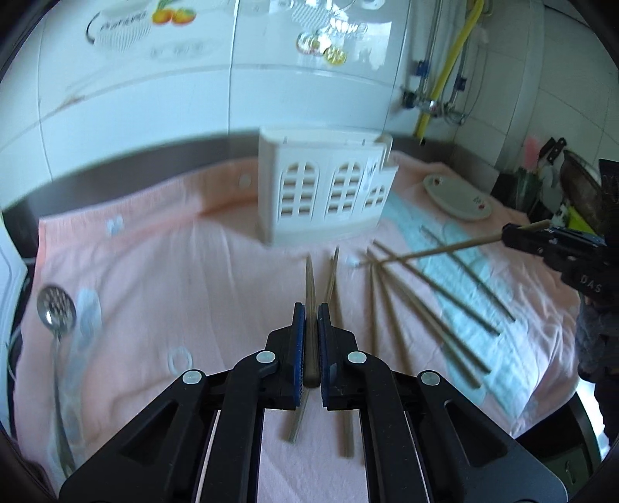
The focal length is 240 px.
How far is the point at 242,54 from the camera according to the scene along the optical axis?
0.25m

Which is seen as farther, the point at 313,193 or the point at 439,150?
the point at 439,150

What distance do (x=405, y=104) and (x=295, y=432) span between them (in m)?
0.59

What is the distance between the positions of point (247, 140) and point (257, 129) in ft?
0.12

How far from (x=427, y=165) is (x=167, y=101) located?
57.8 cm

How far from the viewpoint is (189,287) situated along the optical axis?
0.794 ft

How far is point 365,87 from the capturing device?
37.5 centimetres

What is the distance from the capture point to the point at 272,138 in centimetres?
22.1

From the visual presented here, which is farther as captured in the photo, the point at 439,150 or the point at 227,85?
the point at 439,150

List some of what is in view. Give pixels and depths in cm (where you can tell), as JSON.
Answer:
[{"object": "white utensil holder", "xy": [324, 192], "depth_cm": 28.1}, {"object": "slotted spoon", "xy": [55, 309]}]

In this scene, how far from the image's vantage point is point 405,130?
494 millimetres

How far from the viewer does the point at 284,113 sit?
35.2cm

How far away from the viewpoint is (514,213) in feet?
1.45

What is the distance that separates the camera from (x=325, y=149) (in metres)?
0.24

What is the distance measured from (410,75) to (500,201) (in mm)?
442

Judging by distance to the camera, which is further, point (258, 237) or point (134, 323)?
point (258, 237)

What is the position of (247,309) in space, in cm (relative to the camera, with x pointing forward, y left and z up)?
(23.7, 6.7, -6.2)

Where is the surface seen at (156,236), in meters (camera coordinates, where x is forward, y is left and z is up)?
(0.287, 0.221, 0.019)
